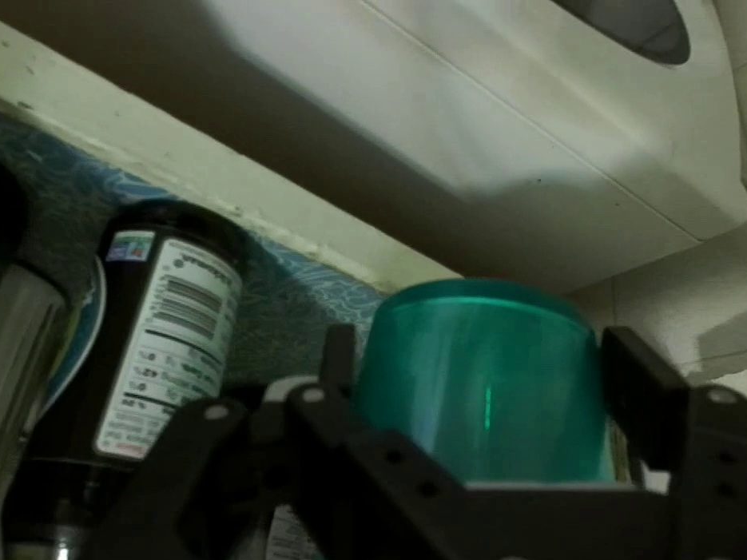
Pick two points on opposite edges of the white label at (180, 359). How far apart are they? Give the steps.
Actual size ≈ 2.9 cm
Opposite edges: (128, 342), (222, 374)
Size in pixels = √((222 - 128)² + (374 - 342)²) = 99 px
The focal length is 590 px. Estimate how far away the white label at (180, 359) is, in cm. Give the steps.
Distance from the camera = focal length × actual size / size in pixels = 590 × 2.9 / 99 = 17.3 cm
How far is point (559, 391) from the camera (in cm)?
14.8
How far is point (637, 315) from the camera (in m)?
0.424
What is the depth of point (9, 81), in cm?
14.9
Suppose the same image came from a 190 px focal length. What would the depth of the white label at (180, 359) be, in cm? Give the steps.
Distance from the camera = focal length × actual size / size in pixels = 190 × 2.9 / 99 = 5.6 cm
